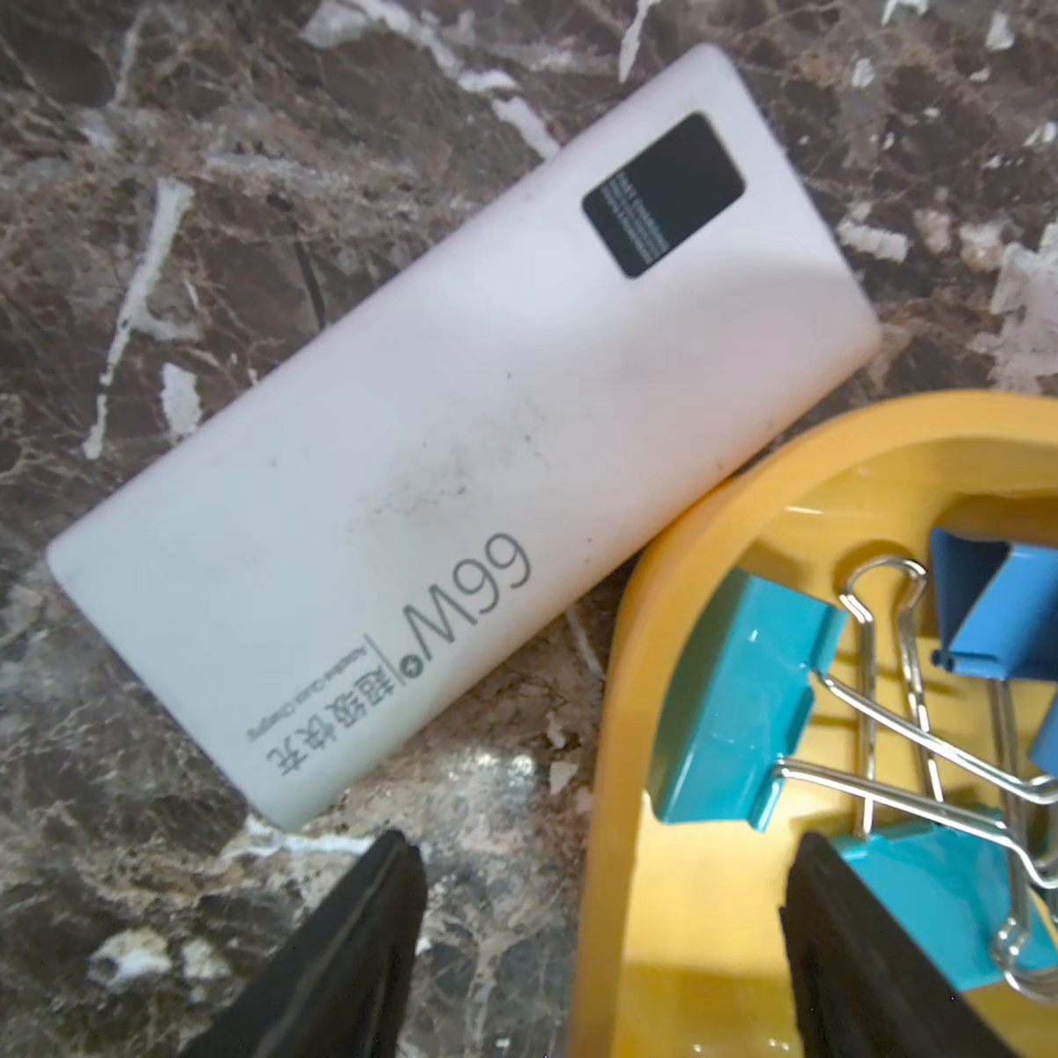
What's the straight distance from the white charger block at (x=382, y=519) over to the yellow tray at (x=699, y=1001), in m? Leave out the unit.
0.136
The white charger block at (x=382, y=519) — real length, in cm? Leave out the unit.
14.3
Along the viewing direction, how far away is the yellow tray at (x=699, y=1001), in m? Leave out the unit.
0.148
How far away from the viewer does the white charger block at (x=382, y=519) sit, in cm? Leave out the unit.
10.4
